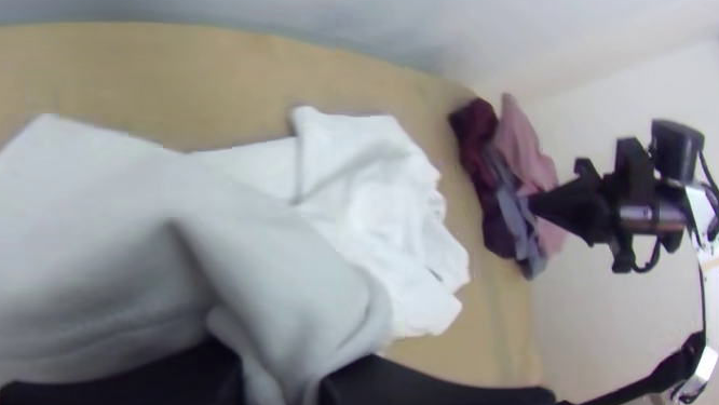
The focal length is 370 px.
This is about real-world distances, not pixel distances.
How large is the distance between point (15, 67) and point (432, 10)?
55.3cm

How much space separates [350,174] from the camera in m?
0.365

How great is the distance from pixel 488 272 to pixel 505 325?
0.117m

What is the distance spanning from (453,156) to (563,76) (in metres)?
0.943

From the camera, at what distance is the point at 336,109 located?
0.409 m

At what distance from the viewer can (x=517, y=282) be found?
2.371 feet

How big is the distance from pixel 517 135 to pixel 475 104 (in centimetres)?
9.8

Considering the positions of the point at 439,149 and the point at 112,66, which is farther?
the point at 439,149

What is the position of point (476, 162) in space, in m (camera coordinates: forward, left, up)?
(0.605, -0.199, 0.069)

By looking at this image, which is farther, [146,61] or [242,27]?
[242,27]

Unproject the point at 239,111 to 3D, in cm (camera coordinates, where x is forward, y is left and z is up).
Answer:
(30.8, 10.2, 8.1)

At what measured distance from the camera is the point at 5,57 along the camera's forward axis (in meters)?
0.161

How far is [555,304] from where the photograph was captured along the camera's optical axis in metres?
1.311

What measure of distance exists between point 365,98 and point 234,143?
0.705 ft

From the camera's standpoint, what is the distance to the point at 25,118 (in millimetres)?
169

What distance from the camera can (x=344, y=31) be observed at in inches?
20.07

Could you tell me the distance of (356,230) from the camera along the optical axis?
0.338 meters

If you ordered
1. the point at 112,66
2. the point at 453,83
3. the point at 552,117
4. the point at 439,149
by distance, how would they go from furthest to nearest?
the point at 552,117
the point at 453,83
the point at 439,149
the point at 112,66

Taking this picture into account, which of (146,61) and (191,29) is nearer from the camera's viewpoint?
(146,61)

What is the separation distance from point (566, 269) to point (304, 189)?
4.330 ft

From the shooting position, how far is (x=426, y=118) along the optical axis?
1.886 ft

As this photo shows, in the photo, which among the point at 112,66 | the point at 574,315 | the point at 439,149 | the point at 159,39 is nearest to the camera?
the point at 112,66

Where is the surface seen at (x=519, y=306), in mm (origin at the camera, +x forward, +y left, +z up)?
(710, -345, -202)
